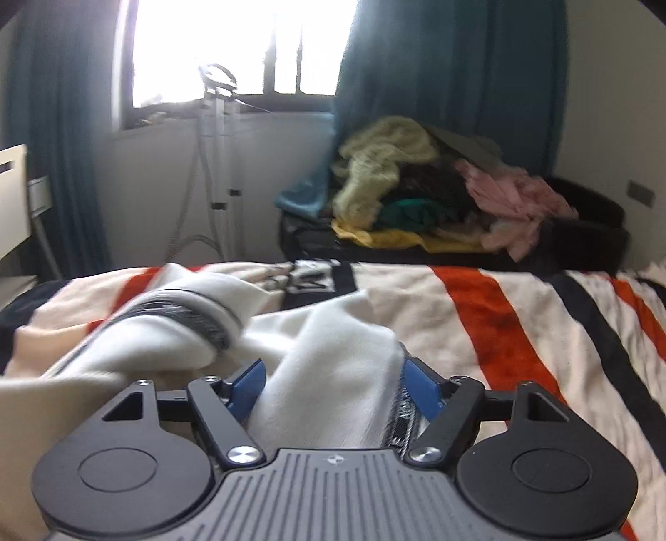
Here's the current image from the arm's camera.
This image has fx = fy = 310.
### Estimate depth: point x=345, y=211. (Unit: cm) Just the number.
109.7

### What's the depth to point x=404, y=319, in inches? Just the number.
14.6

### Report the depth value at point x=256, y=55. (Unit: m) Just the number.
1.189

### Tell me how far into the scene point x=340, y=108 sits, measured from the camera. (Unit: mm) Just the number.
1183

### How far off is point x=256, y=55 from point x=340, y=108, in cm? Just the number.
56.3

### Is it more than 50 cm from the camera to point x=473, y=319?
No

